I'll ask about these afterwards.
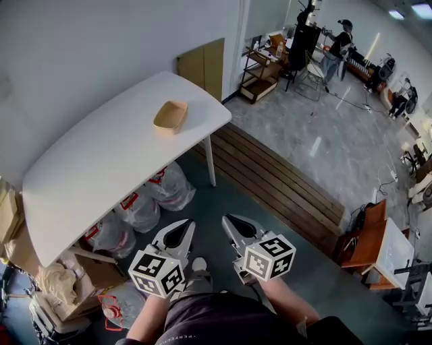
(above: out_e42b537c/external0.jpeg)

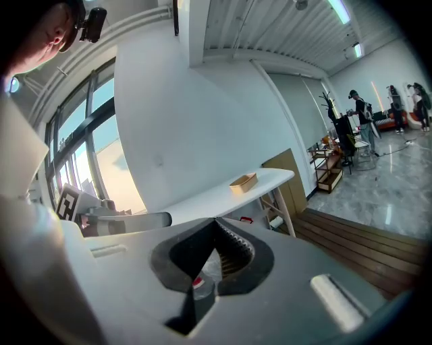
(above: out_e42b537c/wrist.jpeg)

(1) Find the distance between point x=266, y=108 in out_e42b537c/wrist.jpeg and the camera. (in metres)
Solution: 1.25
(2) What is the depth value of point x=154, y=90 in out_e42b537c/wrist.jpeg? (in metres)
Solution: 0.99
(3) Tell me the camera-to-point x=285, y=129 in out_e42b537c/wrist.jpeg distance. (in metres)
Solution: 1.31
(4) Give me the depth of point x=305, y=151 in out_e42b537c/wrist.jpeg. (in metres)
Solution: 1.35
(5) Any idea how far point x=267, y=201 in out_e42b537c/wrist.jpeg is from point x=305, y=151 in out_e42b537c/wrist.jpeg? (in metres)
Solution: 1.08
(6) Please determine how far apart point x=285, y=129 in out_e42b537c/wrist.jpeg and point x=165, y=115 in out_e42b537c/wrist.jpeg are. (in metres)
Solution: 1.66
